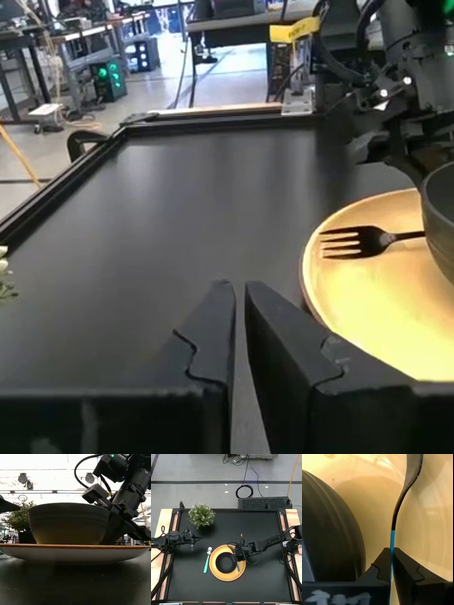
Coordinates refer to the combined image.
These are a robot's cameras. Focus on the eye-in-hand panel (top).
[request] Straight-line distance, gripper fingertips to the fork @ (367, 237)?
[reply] About 10.6 inches from the fork @ (367, 237).
